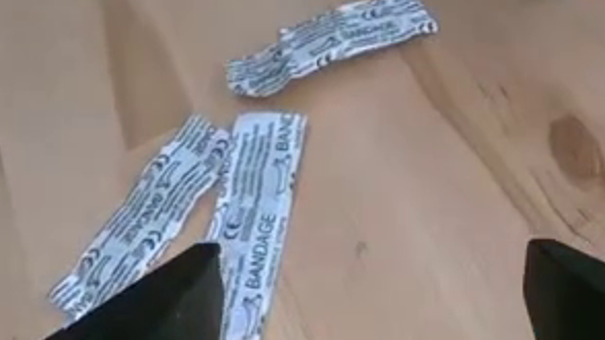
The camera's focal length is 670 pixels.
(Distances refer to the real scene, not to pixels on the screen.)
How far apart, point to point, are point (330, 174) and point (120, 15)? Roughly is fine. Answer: 13cm.
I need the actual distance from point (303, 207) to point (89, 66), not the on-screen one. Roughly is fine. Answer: 12cm.
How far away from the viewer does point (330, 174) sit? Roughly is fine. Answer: 25cm.
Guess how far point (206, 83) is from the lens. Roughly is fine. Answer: 28cm.
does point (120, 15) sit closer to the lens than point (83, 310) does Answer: No.
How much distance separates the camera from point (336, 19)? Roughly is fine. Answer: 27cm.
